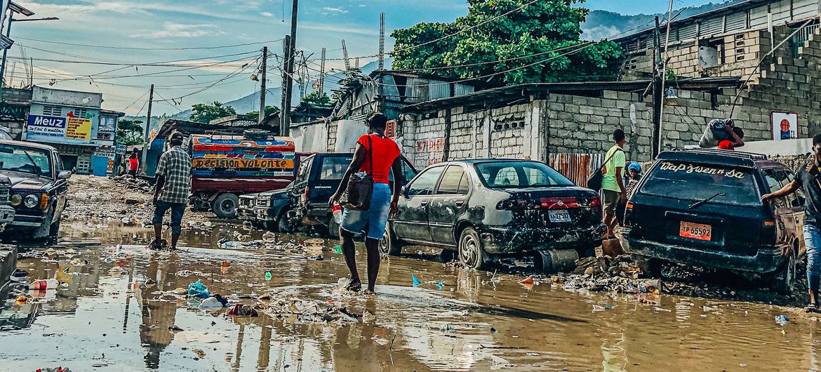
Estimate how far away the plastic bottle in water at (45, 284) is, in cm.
592.6
